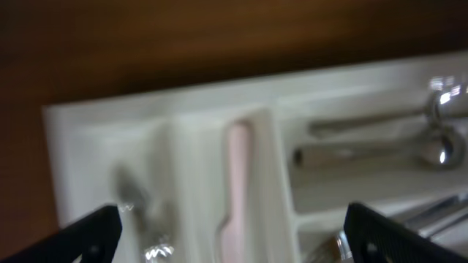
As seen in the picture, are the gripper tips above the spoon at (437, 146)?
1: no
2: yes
1
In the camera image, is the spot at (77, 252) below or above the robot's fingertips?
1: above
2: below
2
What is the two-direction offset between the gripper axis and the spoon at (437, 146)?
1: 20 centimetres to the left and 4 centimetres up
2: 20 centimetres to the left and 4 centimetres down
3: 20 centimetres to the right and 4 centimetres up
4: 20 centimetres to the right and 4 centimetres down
4
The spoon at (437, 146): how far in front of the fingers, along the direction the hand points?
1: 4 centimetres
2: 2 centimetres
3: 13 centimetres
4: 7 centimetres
3
